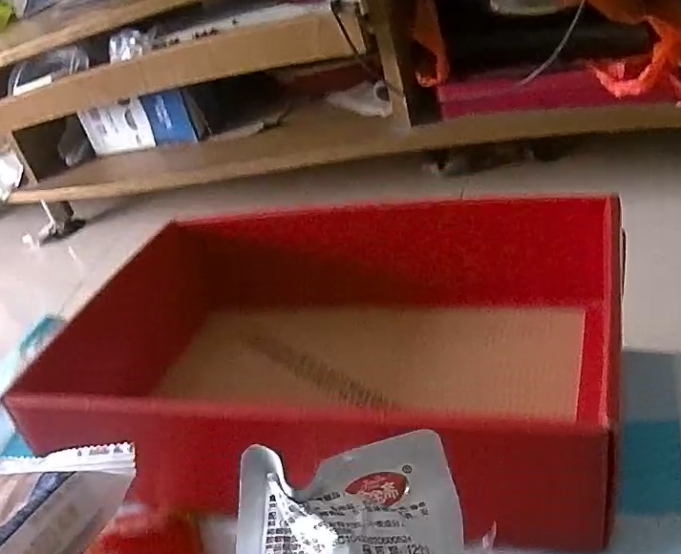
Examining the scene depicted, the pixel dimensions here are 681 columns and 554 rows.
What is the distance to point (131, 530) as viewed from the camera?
30.4cm

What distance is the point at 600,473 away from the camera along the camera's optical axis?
0.752 feet

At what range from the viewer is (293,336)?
0.432 metres

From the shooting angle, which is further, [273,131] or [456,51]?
[273,131]

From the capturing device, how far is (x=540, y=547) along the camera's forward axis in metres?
0.260

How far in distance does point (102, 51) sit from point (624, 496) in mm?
983

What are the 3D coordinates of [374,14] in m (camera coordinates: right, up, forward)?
(0.041, 0.325, 0.835)

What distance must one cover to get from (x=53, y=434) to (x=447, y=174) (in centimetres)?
80.0

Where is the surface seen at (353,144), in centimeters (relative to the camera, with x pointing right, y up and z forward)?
(1.8, 17.9, 94.9)

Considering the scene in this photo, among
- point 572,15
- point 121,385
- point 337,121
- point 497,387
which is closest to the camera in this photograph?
point 497,387

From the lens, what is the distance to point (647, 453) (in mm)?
288

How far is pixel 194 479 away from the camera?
308mm

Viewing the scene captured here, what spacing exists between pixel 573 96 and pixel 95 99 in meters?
0.668

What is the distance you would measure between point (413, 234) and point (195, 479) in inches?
7.37

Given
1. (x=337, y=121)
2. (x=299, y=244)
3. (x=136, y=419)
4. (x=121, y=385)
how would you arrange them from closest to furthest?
(x=136, y=419), (x=121, y=385), (x=299, y=244), (x=337, y=121)

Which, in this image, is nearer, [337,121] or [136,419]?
[136,419]

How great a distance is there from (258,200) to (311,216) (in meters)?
0.722

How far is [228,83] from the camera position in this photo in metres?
1.105

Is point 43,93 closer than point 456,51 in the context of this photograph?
No

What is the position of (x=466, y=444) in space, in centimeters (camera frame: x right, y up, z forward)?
(4.4, -5.8, 24.2)

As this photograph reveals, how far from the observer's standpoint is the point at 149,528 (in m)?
0.307

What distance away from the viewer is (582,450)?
226 mm

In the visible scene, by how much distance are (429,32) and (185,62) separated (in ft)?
1.046
